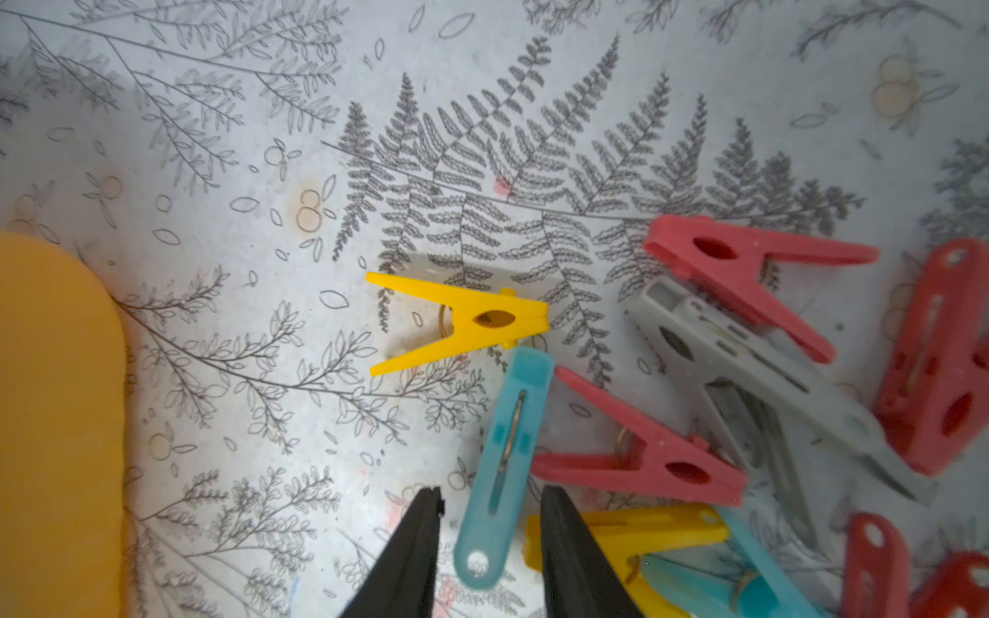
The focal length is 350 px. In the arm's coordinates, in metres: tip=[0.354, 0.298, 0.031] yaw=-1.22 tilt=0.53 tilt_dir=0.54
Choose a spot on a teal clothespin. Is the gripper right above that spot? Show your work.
Teal clothespin: pixel (508, 427)
Going straight down, the gripper lands at: (491, 506)
Gap right in the image ≈ 0.004 m
Gap up in the image ≈ 0.020 m
Image right, in the arm's axes = (cos(yaw), sin(yaw)) = (cos(-1.22), sin(-1.22)) = (0.344, -0.939)
Image up, in the arm's axes = (-sin(yaw), cos(yaw)) = (0.939, 0.344)
Move = gap right × image right + gap up × image up = 0.004 × (0.344, -0.939) + 0.020 × (0.939, 0.344) = (0.020, 0.003) m
Goal = tip + move = (0.354, 0.298) + (0.020, 0.003) = (0.374, 0.301) m
Length of the move = √(0.020² + 0.003²) = 0.02022 m
Lined up (within 0.02 m)? 0.02022 ≥ 0.02, so no
